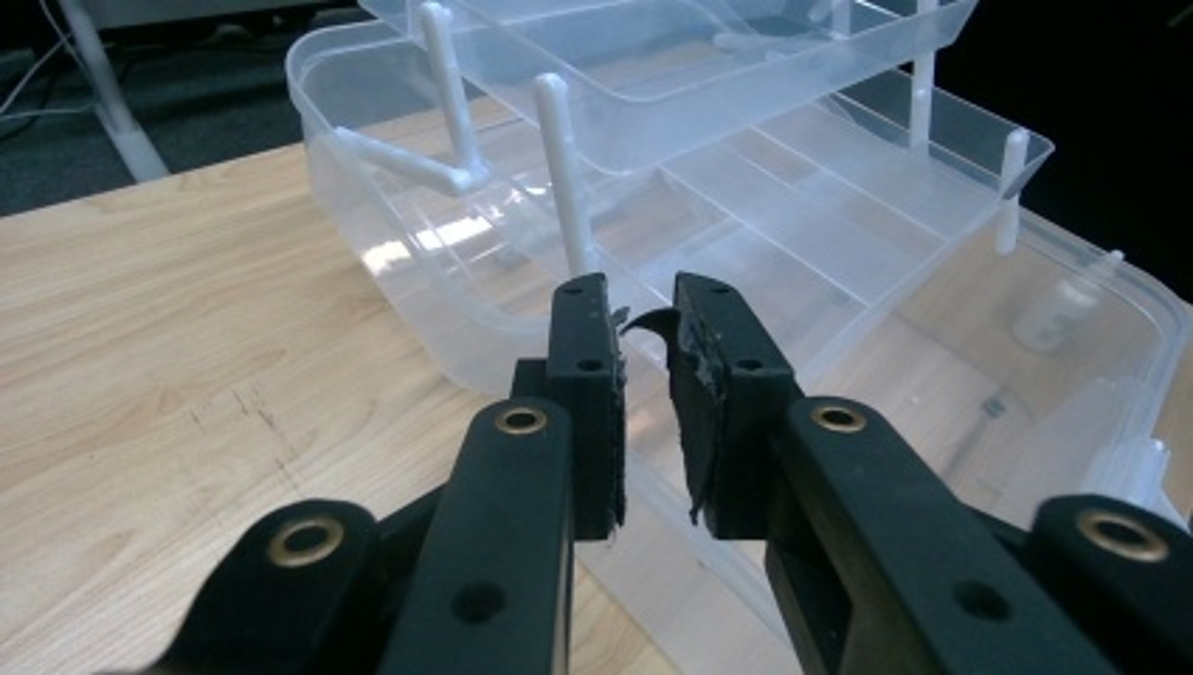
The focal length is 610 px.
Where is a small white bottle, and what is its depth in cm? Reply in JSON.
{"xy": [1059, 313], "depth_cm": 37.6}
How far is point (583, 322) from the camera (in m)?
0.099
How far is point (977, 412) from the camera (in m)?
0.392
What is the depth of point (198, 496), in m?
0.274
